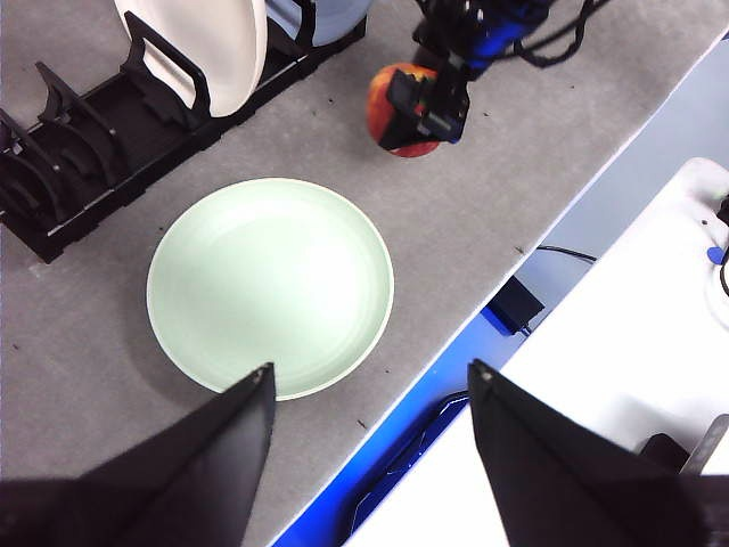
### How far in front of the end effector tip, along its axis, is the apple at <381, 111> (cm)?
34.4 cm or so.

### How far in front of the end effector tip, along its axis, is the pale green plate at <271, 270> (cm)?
31.1 cm or so.

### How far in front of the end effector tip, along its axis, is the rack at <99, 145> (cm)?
36.3 cm or so.

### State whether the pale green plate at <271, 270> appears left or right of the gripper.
Confirmed: left.

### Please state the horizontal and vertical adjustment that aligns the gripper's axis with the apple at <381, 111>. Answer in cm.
Aligning the claw with the apple at <381, 111> in the end effector's frame takes 0.7 cm right and 4.8 cm up.

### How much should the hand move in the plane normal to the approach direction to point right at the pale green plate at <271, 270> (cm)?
It's 8.9 cm left and 8.4 cm down in the gripper's frame.

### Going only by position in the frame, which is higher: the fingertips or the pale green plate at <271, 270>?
The pale green plate at <271, 270> is higher in the frame.

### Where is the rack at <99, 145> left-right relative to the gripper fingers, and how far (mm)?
That's 245 mm left.

